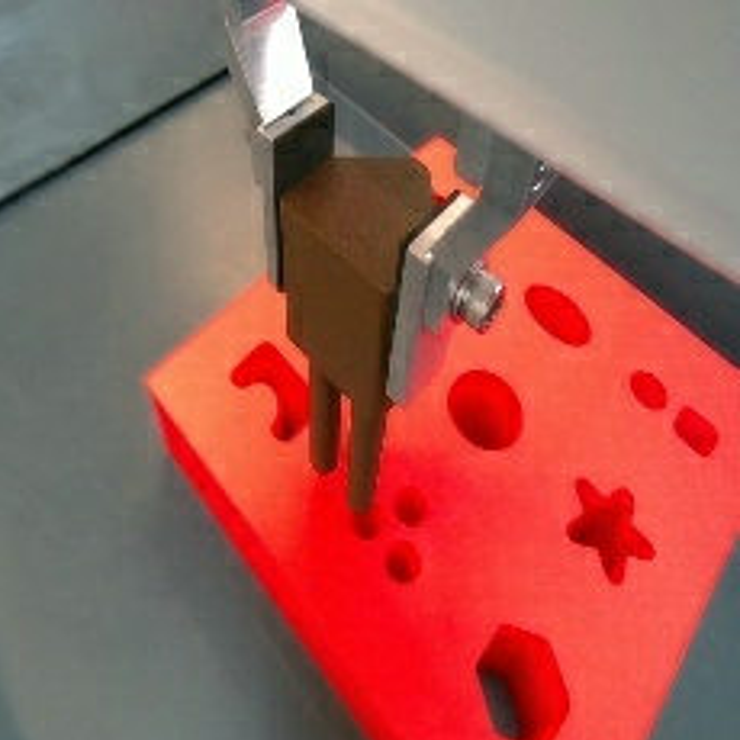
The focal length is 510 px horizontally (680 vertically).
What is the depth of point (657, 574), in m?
0.212
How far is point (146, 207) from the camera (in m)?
0.366
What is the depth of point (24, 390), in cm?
29.6
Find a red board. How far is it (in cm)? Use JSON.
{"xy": [555, 519], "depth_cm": 22.1}
